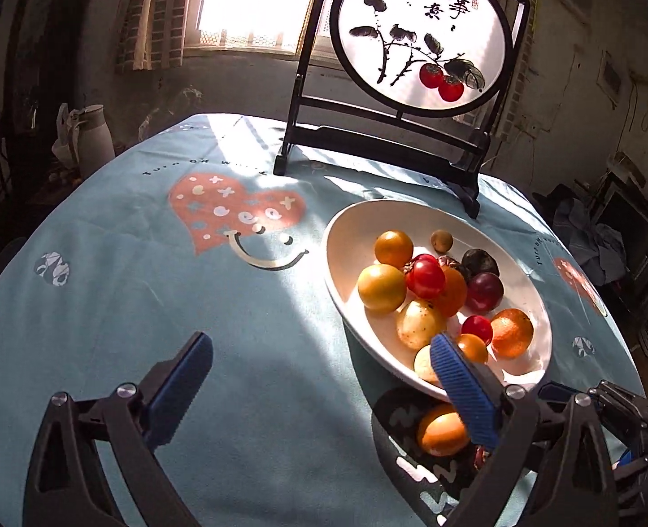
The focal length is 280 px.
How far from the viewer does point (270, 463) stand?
0.413 ft

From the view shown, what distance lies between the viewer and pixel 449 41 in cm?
29.2

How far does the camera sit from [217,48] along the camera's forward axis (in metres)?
0.727

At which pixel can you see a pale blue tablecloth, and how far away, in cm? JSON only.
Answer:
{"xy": [141, 312], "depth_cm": 16.9}

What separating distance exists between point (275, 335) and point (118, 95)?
129.3cm

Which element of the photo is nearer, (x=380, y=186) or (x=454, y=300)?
(x=454, y=300)

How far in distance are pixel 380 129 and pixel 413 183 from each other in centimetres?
60.9

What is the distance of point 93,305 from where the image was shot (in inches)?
6.14

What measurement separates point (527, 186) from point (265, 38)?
4.388 feet

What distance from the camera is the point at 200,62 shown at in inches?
29.90

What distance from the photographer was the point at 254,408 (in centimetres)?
14.9

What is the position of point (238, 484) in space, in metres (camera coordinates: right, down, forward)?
(-0.047, 0.124, 0.111)

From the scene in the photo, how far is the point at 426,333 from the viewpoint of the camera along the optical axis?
0.180 m

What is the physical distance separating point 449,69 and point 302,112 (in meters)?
0.697

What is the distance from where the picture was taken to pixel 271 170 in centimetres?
38.4

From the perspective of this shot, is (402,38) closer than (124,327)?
No

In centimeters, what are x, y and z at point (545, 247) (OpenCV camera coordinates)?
(42.5, -2.8, 40.2)

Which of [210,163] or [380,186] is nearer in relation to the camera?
[210,163]
